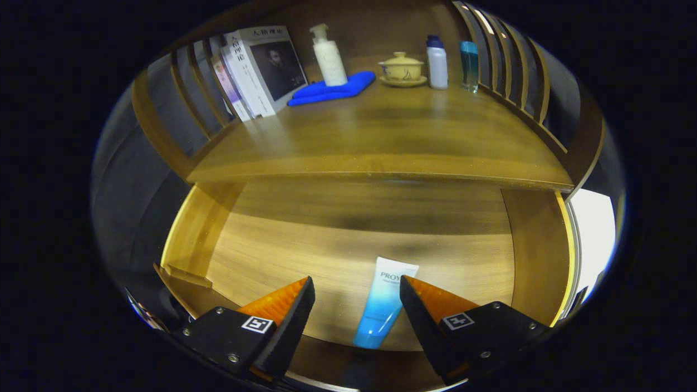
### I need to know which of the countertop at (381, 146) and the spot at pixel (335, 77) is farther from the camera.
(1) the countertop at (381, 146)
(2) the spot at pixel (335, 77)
(2) the spot at pixel (335, 77)

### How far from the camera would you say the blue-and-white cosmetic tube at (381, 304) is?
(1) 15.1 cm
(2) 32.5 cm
(1) 15.1 cm

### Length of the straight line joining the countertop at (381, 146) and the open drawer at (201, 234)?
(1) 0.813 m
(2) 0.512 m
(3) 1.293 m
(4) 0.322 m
(4) 0.322 m

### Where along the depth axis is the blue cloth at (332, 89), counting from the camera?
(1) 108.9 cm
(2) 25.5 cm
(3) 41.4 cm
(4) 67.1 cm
(2) 25.5 cm

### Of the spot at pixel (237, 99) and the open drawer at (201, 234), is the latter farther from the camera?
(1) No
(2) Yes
(1) No

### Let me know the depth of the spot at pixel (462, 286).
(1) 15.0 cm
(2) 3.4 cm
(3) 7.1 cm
(1) 15.0 cm

